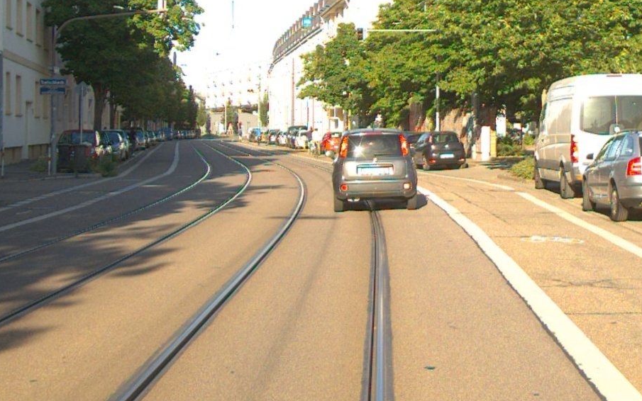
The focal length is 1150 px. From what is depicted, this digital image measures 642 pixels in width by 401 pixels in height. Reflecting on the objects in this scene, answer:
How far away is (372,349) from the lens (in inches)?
323

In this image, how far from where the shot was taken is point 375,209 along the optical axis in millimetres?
22544

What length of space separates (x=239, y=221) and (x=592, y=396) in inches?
523

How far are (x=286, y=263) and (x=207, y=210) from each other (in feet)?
29.7

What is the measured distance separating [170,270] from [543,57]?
20794mm

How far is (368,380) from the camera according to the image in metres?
7.16

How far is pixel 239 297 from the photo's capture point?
1081 centimetres

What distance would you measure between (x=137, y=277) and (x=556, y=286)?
438 centimetres

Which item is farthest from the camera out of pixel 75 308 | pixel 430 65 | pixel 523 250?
pixel 430 65

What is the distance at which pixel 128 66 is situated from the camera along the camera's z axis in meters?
54.0

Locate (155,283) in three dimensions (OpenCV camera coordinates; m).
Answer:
(-1.66, 0.80, 11.80)

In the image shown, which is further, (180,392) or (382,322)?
(382,322)

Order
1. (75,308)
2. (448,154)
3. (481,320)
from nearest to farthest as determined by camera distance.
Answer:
(481,320) < (75,308) < (448,154)

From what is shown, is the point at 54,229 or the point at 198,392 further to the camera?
the point at 54,229

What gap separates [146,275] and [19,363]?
4.59 m

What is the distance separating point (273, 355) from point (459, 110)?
48467 mm

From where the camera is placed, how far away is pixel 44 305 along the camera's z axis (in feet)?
34.3

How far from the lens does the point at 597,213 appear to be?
67.7ft

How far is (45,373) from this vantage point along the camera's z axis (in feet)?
24.8

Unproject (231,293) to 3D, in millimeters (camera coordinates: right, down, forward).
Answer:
(-844, 842, 11102)

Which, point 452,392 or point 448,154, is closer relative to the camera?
point 452,392

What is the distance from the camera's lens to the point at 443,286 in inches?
443

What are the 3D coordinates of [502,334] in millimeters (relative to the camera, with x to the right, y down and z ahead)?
(1387, 970, 8724)
